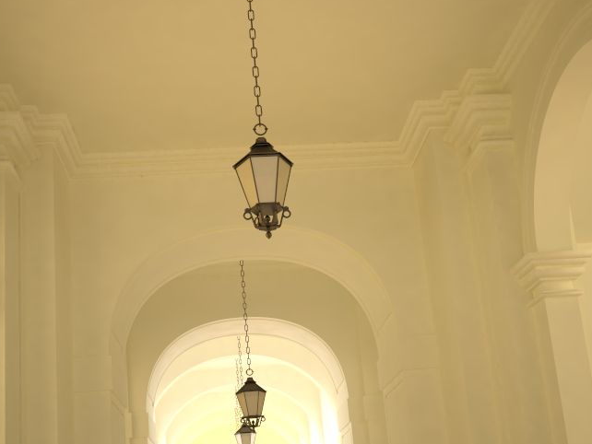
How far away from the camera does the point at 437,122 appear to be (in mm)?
9999

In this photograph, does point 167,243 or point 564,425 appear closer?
point 564,425

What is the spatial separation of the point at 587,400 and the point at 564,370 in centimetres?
36

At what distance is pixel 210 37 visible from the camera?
332 inches

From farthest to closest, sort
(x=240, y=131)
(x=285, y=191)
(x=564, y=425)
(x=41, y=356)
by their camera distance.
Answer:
1. (x=240, y=131)
2. (x=41, y=356)
3. (x=564, y=425)
4. (x=285, y=191)

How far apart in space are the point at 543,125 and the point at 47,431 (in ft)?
19.5

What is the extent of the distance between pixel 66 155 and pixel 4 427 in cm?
365

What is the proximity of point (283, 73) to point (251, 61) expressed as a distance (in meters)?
0.44

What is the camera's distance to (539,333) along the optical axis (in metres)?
8.26

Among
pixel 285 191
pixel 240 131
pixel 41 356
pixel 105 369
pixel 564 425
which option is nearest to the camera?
pixel 285 191

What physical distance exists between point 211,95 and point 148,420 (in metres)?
6.76

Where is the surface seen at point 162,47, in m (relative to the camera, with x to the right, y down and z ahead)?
(-1.35, -1.74, 8.53)

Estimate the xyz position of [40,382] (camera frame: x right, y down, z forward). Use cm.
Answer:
(-275, 172, 853)

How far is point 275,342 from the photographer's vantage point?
781 inches

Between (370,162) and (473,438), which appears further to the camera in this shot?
(370,162)

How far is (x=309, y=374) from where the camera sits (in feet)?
64.3

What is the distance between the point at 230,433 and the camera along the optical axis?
1391 inches

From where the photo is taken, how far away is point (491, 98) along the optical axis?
9141mm

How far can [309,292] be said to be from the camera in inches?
587

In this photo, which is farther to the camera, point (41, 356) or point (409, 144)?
point (409, 144)

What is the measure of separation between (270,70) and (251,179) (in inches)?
108

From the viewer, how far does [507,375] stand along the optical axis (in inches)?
335

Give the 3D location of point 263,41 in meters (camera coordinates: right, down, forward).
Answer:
(-0.33, -1.81, 8.59)
